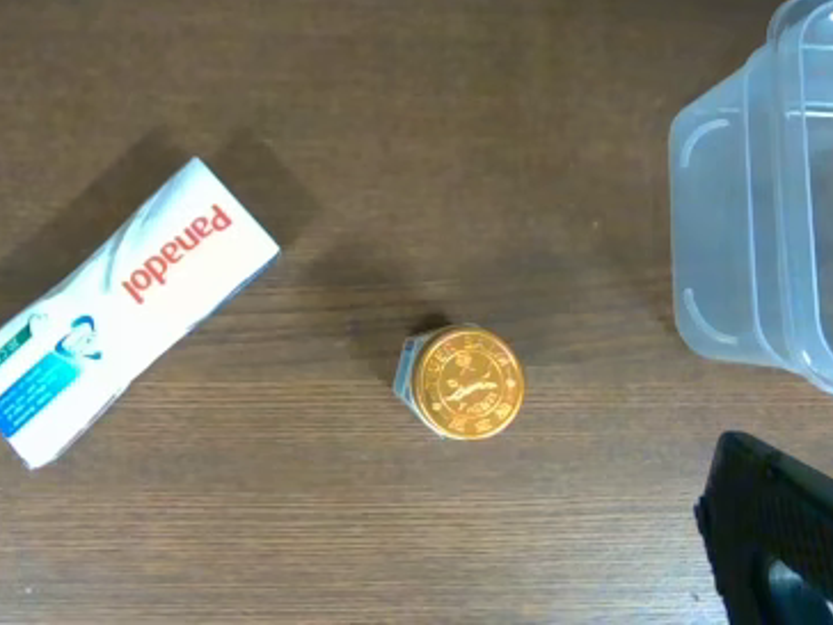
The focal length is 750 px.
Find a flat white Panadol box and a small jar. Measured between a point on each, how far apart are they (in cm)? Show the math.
Flat white Panadol box: pixel (115, 310), depth ≈ 27.6 cm
Small jar: pixel (463, 381), depth ≈ 26.2 cm
Difference across the image ≈ 12.9 cm
Depth difference = 27.6 - 26.2 = 1.4 cm
Distance = √(difference across the image² + depth difference²) = √(12.9² + 1.4²) = 13.0 cm
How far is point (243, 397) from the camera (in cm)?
30.6
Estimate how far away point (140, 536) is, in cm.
29.4
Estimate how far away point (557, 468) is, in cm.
31.0
